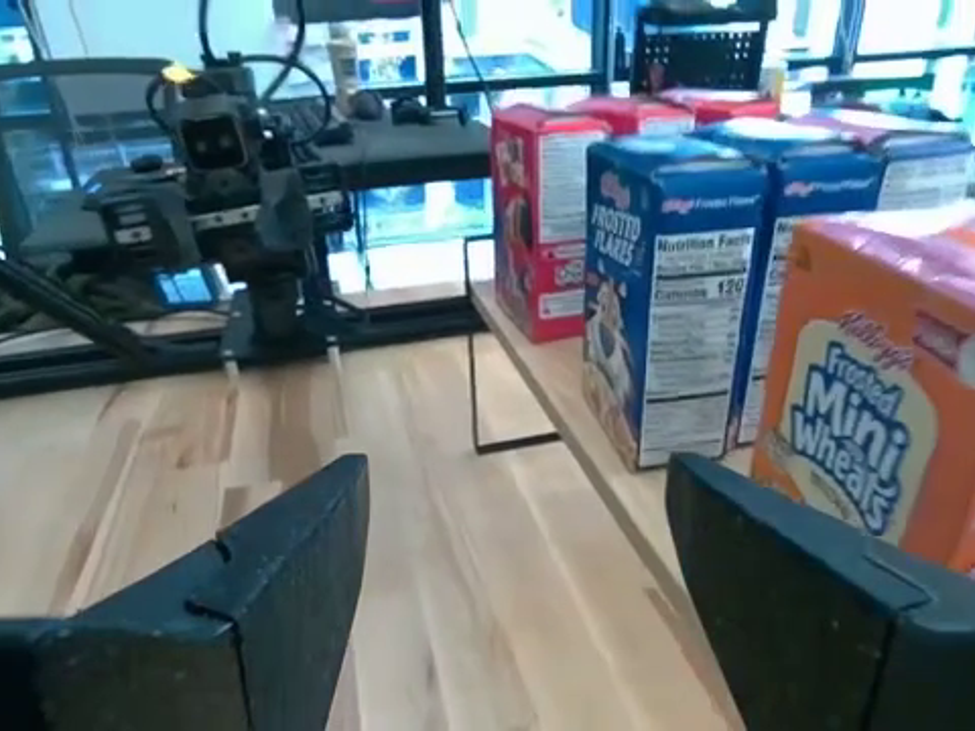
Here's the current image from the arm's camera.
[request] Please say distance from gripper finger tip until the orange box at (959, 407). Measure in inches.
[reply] 3 inches
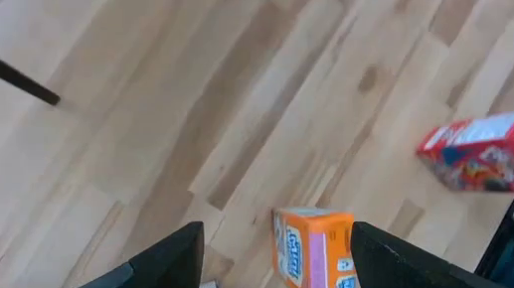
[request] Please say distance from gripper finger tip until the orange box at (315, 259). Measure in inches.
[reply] 6 inches
